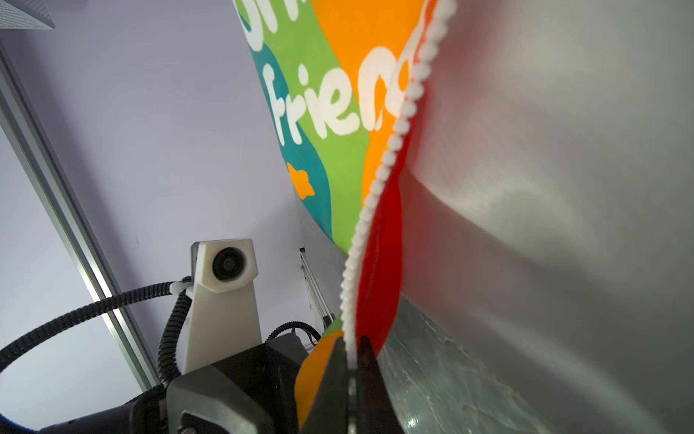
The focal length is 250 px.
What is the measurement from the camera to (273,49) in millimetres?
114

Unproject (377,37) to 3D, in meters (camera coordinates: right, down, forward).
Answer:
(0.009, -0.046, 0.066)

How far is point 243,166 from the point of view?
0.513 metres

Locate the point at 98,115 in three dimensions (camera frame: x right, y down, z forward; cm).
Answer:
(-41.9, -16.1, 41.8)

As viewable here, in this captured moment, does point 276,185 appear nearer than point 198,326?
No

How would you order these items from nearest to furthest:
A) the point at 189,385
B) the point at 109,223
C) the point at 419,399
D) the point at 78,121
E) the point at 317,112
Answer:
1. the point at 317,112
2. the point at 189,385
3. the point at 419,399
4. the point at 78,121
5. the point at 109,223

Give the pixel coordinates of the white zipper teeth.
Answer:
(379,180)

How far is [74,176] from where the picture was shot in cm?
43.2

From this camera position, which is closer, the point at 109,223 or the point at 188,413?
the point at 188,413

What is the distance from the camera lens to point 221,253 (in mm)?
168

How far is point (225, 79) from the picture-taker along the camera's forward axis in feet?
1.520

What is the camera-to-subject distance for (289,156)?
0.142m

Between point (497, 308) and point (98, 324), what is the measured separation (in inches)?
28.04

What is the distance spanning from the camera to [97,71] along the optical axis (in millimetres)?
402

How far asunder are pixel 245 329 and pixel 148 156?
44.1 cm

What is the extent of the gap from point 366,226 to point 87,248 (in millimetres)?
594

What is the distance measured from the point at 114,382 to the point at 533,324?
0.796 meters

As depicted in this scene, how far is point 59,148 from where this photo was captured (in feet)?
1.359
